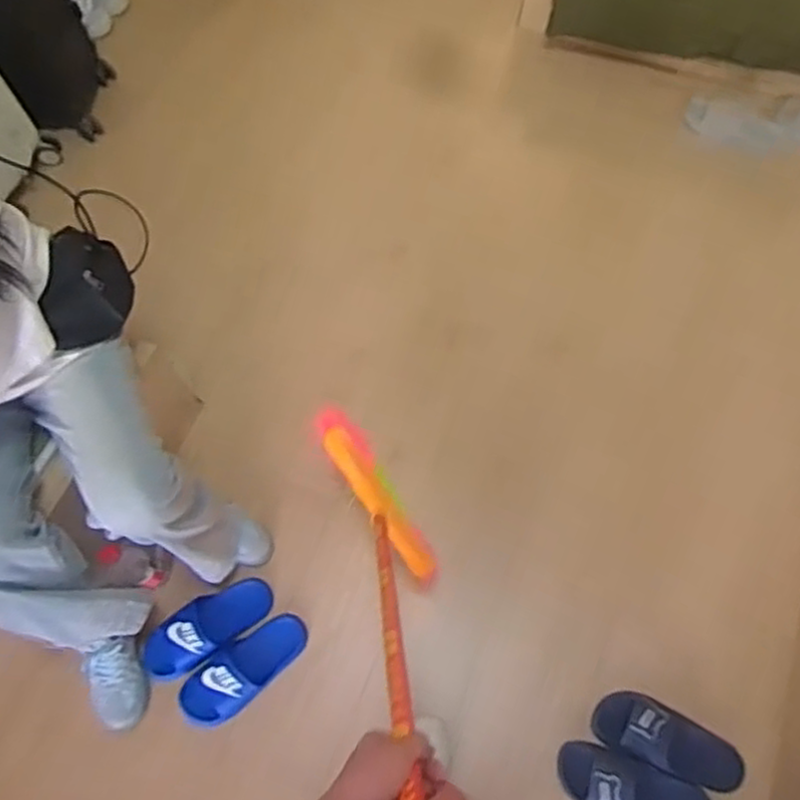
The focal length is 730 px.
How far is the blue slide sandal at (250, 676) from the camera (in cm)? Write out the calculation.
Endpoints: (188, 720), (297, 616)
Real size ≈ 30.4 cm
Size in pixels = sqrt((297 - 188)^2 + (720 - 616)^2) = 151 px
Depth = focal length * real size / size in pixels = 730 * 30.4 / 151 = 147.0 cm
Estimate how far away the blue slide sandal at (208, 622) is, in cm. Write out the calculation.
Endpoints: (146, 668), (266, 582)
Real size ≈ 30.4 cm
Size in pixels = sqrt((266 - 146)^2 + (668 - 582)^2) = 148 px
Depth = focal length * real size / size in pixels = 730 * 30.4 / 148 = 149.9 cm
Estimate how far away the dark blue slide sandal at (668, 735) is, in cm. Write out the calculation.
Endpoints: (597, 705), (744, 778)
Real size ≈ 31.5 cm
Size in pixels = sqrt((744 - 597)^2 + (778 - 705)^2) = 164 px
Depth = focal length * real size / size in pixels = 730 * 31.5 / 164 = 140.2 cm
